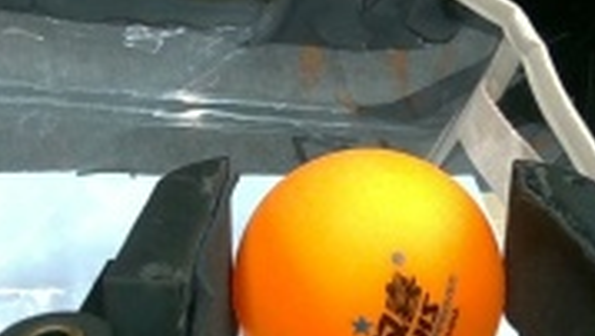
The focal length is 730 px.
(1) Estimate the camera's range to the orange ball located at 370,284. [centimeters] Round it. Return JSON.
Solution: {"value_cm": 8}
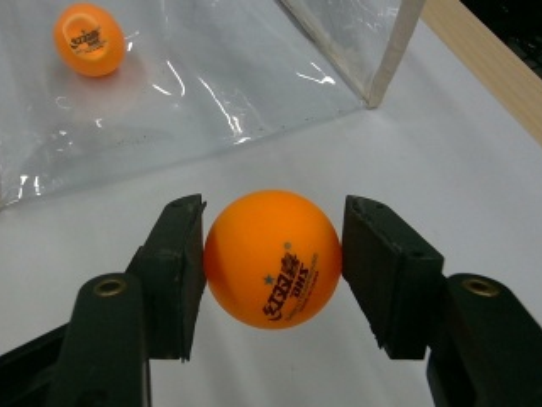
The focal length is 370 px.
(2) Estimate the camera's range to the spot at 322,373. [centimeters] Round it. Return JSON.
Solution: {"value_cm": 17}
